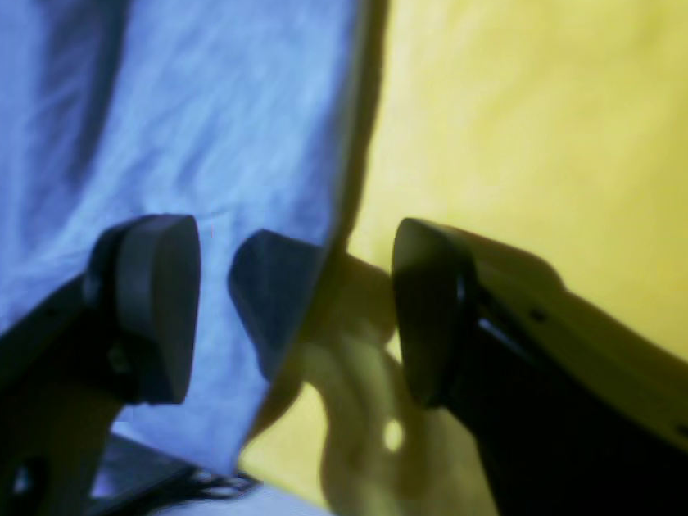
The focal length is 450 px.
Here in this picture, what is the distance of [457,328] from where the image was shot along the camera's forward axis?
0.09 meters

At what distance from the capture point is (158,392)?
8.9 centimetres

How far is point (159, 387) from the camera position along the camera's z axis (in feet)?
0.29

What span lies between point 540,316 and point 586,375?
16mm

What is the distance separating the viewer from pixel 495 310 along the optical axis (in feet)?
0.27

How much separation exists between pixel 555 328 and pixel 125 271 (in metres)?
0.07

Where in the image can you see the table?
(584, 140)

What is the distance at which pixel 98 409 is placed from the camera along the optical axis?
7.8 centimetres

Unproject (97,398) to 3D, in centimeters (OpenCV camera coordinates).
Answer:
(-4.5, 2.6, 7.7)

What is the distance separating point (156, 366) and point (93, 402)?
13 mm

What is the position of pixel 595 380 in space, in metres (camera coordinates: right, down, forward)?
(0.034, 0.017, 0.064)

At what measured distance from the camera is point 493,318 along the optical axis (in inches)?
3.18

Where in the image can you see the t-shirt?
[93,140]

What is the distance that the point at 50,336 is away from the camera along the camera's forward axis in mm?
67

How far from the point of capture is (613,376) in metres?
0.07
